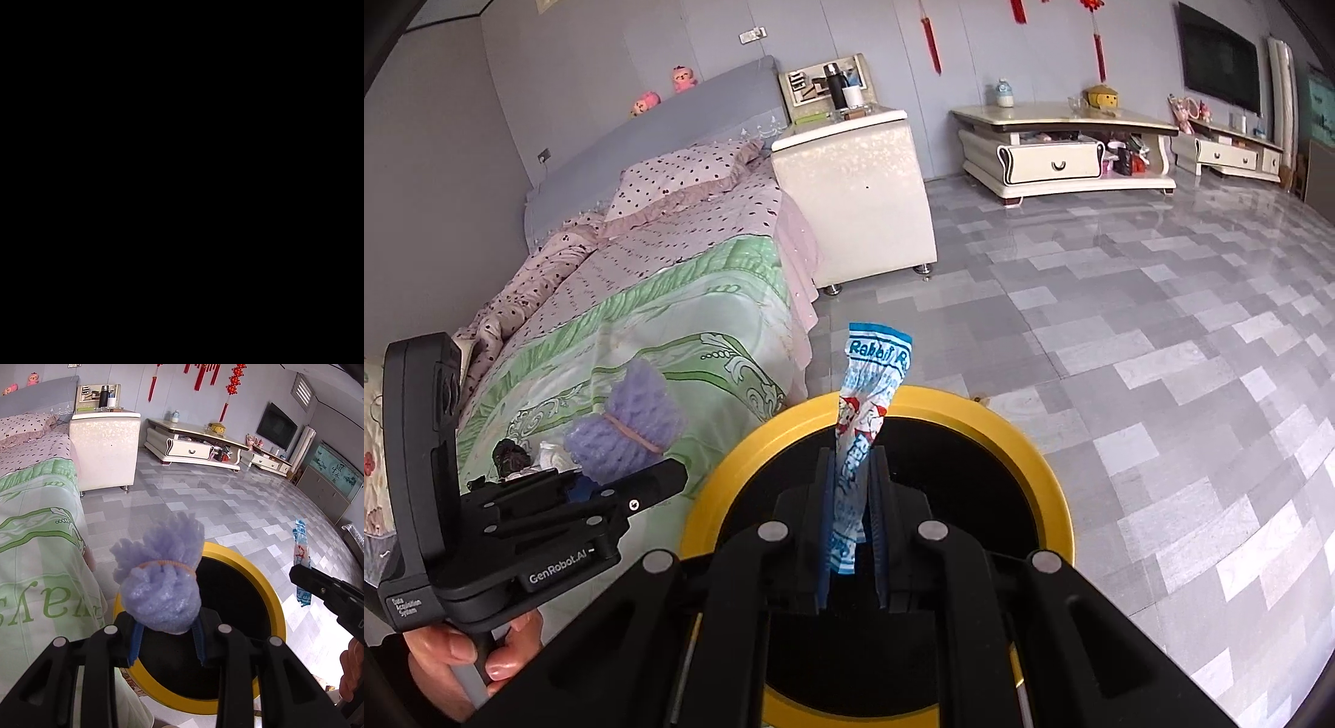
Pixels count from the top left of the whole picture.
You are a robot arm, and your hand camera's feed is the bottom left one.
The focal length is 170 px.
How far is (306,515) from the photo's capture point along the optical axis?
92.94 inches

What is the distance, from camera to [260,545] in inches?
49.13

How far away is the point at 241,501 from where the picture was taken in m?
1.68

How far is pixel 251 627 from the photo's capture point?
0.28 m

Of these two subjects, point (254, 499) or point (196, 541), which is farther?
point (254, 499)

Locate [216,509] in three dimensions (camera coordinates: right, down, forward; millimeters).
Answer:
(292, -303, 1393)

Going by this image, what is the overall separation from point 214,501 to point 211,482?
0.42 metres

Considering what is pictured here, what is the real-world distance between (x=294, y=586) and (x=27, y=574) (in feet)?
4.64

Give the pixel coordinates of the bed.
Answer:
(13, 537)

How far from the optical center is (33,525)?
0.24 m

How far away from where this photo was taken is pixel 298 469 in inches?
140.42

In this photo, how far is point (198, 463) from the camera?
1.94 metres

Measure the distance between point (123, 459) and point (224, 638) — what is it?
3.961 ft

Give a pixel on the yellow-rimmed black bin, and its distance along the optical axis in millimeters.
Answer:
(271, 592), 278 millimeters

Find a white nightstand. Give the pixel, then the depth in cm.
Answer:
(102,447), 87.7 cm

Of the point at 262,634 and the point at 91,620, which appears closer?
the point at 91,620

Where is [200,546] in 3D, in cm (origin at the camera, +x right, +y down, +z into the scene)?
(1.1, 0.0, 10.3)

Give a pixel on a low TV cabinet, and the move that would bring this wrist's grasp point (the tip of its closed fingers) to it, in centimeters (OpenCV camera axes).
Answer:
(195, 445), offset (18.4, -118.5, 159.6)

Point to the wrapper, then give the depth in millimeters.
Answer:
[301,548], 137 millimeters

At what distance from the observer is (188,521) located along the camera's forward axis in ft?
0.34

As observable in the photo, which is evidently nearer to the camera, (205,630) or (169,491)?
(205,630)

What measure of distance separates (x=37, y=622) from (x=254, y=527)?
1.52 meters
